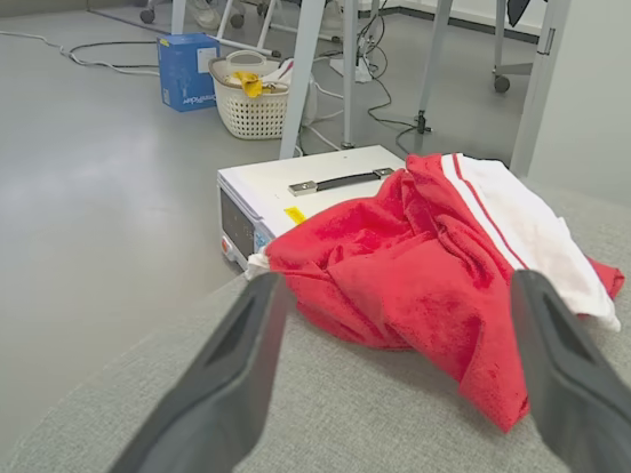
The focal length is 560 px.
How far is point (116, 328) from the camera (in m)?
0.797
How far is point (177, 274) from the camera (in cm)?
91.5
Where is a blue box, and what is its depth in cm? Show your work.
Location: (186, 50)
Endpoints: (188, 33), (188, 110)
Apparent size = 110 - 33 = 77 px
Real size: about 18.9 cm
Depth = focal length * real size / apparent size = 560 * 18.9 / 77 = 137.5 cm
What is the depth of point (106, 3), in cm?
234.4
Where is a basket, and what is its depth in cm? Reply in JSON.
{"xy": [253, 117], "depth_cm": 128.5}
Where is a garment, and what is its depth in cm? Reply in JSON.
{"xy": [400, 262], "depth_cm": 27.2}
